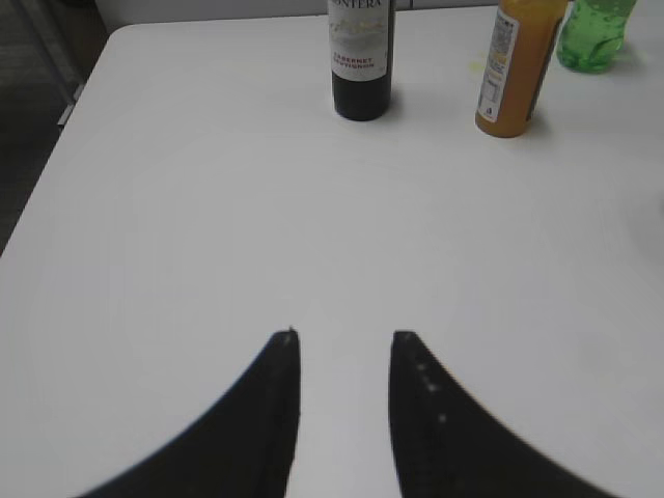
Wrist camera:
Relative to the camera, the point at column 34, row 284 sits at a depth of 0.424 m.
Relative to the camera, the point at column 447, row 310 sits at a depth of 0.380 m.
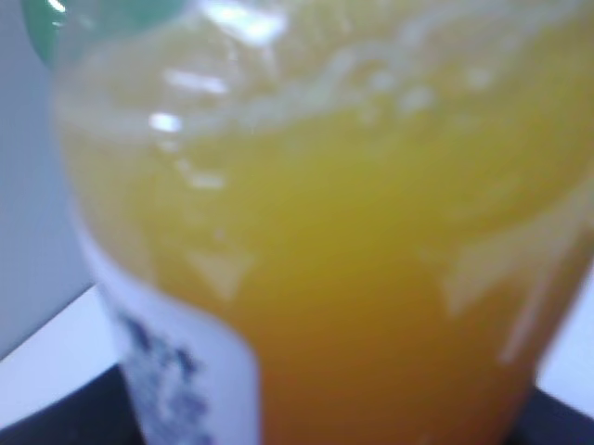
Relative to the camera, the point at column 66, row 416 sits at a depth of 0.067 m.
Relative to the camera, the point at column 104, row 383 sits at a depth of 0.078 m.
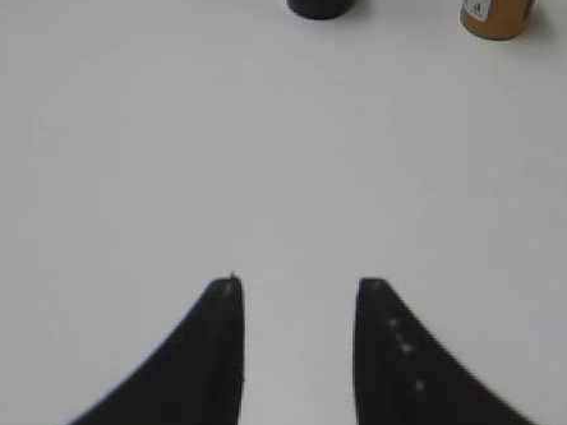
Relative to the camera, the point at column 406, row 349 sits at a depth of 0.092 m.
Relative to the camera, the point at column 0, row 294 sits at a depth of 0.390 m.
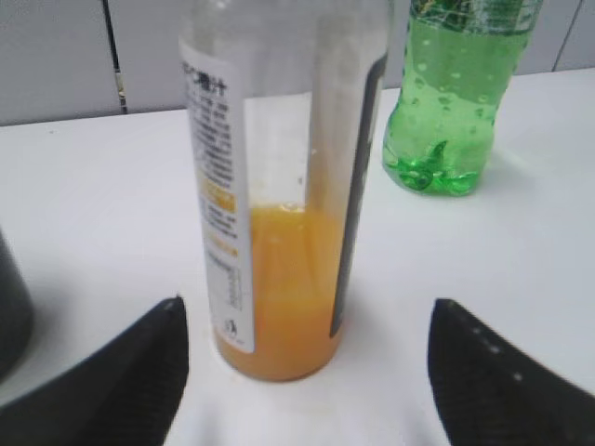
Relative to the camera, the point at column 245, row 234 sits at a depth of 0.123 m.
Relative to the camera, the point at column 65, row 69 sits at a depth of 0.307 m.
